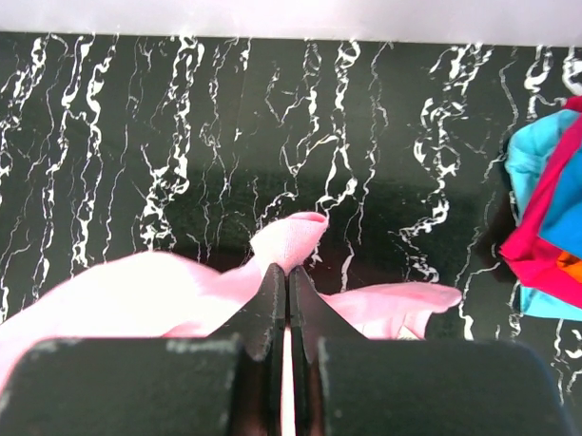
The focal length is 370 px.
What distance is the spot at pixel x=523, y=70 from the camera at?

42.6 centimetres.

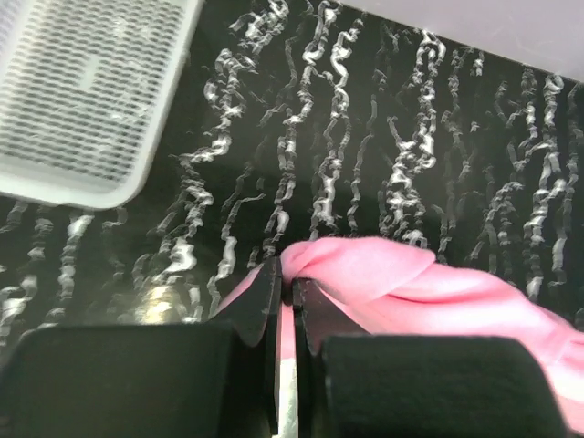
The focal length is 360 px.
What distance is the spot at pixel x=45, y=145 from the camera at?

41.4 centimetres.

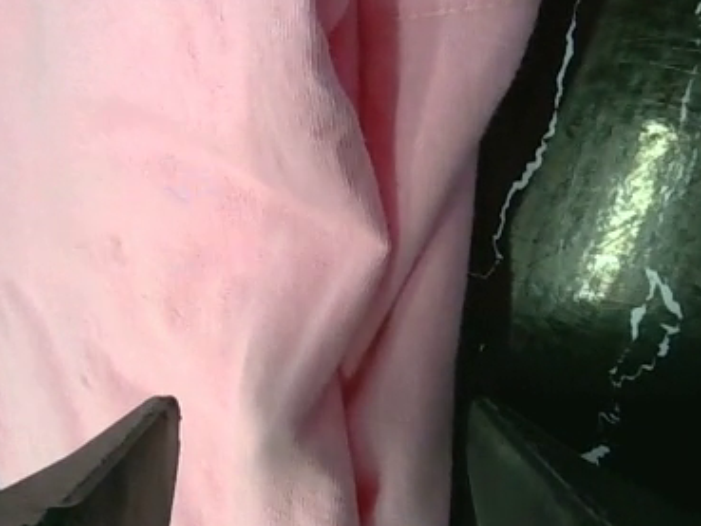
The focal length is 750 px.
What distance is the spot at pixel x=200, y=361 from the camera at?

17.5 centimetres.

